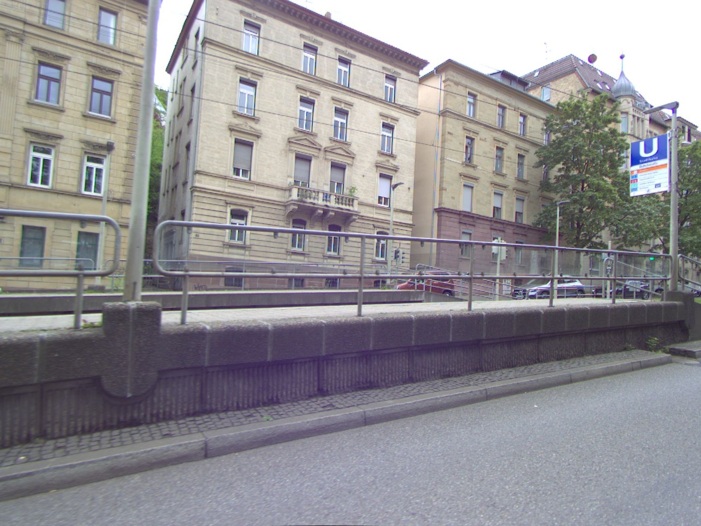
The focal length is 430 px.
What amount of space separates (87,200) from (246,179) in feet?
25.4

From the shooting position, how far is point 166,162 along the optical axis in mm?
29408

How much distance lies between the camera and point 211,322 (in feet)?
12.7

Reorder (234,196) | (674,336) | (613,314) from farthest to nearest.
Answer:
(234,196)
(674,336)
(613,314)

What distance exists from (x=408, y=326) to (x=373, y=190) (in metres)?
23.6

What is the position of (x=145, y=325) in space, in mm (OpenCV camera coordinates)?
(-1672, 493, 3444)

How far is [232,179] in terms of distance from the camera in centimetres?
2294

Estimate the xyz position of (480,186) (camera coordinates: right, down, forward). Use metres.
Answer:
(9.89, -5.60, 33.51)

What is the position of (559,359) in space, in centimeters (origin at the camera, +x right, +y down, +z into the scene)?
(308, 138, 653)

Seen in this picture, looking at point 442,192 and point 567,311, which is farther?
point 442,192

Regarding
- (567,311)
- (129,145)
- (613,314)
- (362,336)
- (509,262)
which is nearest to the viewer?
(129,145)

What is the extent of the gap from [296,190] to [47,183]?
1183cm

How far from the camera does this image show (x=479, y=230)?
33437 millimetres

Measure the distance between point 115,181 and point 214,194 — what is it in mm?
4687

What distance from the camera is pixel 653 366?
6921 mm

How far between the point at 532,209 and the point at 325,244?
2036 cm

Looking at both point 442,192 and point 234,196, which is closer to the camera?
point 234,196

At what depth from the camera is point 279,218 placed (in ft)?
80.1

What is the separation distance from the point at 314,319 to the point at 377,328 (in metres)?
0.79

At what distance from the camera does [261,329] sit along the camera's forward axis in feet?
13.2

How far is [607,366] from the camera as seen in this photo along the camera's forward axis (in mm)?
6532

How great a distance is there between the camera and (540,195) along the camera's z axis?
37.7m

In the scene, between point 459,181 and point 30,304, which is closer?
point 30,304
